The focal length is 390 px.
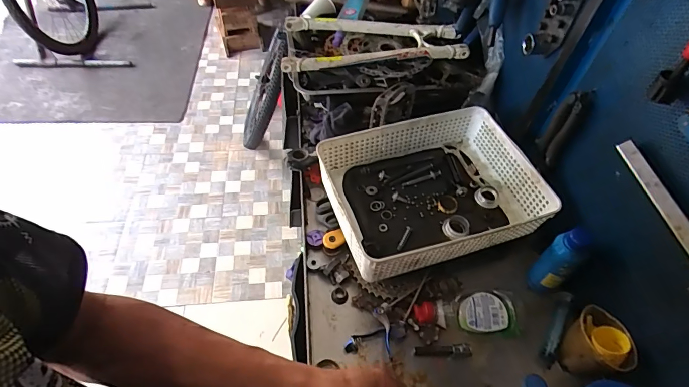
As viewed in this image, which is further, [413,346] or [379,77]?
[379,77]

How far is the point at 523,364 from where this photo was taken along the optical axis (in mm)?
570

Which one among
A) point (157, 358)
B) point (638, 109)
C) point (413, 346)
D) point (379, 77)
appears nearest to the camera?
point (157, 358)

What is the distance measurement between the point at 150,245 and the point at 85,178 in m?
0.500

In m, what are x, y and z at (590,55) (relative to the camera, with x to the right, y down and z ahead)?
(0.357, -0.200, 0.563)

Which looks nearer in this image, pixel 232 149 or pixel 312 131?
pixel 312 131

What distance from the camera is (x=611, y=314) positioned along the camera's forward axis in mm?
522

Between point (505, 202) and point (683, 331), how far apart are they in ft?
0.985

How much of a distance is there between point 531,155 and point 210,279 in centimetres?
126.7

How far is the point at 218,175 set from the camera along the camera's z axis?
181.4 centimetres

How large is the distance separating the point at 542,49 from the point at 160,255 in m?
1.496

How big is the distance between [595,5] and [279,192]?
1464 millimetres

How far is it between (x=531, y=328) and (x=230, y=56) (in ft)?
7.478

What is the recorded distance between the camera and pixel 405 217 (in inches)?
25.85

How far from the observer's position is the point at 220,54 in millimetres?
2338

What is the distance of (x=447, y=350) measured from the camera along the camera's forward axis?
569mm

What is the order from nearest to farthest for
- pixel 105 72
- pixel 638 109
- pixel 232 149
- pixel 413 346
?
pixel 638 109 → pixel 413 346 → pixel 232 149 → pixel 105 72

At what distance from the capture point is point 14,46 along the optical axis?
2.175 meters

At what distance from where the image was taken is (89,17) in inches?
90.28

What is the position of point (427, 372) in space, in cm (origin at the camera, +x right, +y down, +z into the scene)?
(11.9, 25.6, 55.4)

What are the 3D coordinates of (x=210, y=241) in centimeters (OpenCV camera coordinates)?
(-55.6, 20.1, 161.6)

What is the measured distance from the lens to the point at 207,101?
2.099 meters

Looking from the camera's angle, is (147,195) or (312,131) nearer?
(312,131)
